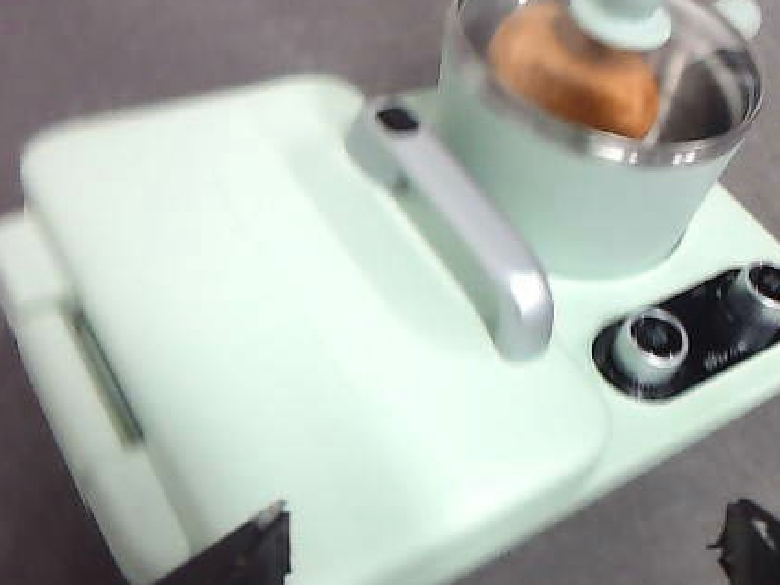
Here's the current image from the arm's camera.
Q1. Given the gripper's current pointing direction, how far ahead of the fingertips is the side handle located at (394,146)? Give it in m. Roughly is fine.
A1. 0.26

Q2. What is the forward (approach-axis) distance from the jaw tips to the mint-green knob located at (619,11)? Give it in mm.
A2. 301

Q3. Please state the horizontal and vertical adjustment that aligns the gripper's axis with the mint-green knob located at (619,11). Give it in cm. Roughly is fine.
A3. 5 to the right, 7 up

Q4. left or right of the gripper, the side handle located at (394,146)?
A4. left

